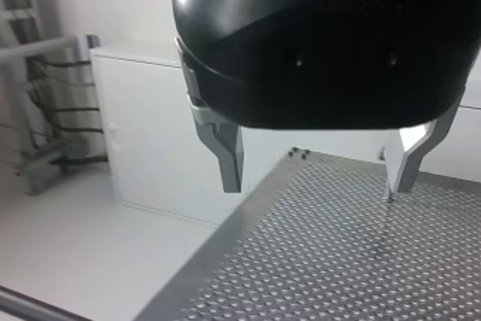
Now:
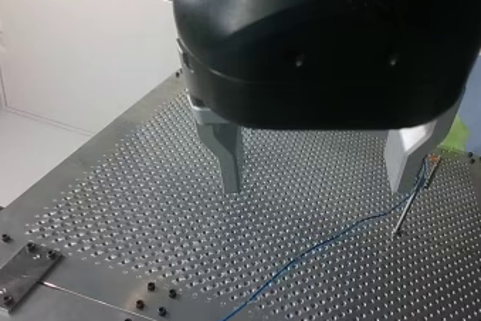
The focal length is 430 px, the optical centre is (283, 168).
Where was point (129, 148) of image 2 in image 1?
[253, 245]
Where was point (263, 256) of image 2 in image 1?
out of view
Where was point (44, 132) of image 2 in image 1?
[155, 223]
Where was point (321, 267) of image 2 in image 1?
out of view
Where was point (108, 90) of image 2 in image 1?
[214, 176]
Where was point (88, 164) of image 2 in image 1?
[210, 268]
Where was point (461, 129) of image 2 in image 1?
out of view
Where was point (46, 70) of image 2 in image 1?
[156, 162]
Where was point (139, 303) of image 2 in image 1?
out of view
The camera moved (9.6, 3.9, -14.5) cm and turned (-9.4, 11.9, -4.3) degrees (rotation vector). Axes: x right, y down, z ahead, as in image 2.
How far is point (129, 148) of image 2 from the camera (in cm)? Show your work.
In image 1: (253, 245)
Lens distortion: small
With the camera's turn undone = (253, 245) rotated by (9.4, -11.9, 4.3) degrees = (158, 169)
Disparity in x = 158 - 129 = 29 px
Pixels from centre = 158 - 283 = -125 px
Depth = (focal length × move right - pixels from centre × move ahead) / disparity = (430 × 9.6 - (-125) × (-14.5)) / 29 = (4128 - 1812.5) / 29 = 2315.5 / 29 = 79.8 cm
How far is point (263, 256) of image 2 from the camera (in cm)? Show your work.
In image 1: out of view, so can't triangulate
Estimated depth ≈ 66.2 cm
